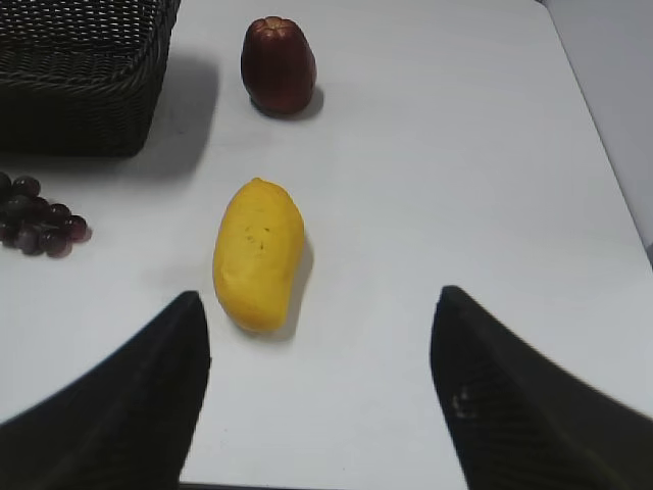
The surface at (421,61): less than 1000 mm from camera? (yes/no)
yes

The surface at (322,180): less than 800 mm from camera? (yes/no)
yes

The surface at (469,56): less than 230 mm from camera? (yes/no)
no

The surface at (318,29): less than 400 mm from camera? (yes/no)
no

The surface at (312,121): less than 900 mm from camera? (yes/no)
yes

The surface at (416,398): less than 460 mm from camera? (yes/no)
yes

